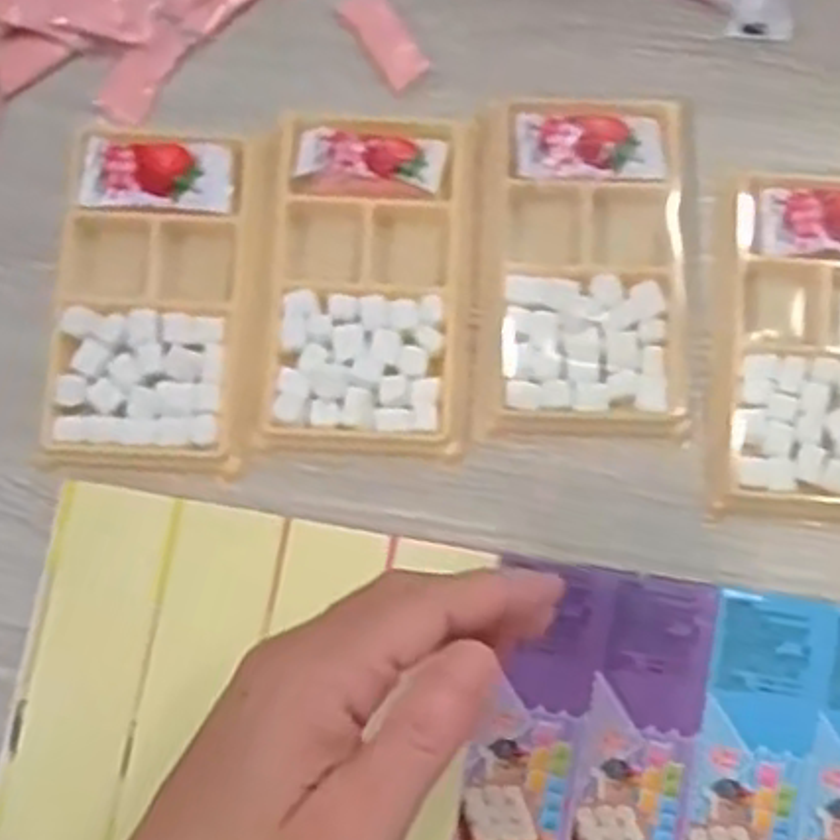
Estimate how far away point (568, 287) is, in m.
0.42
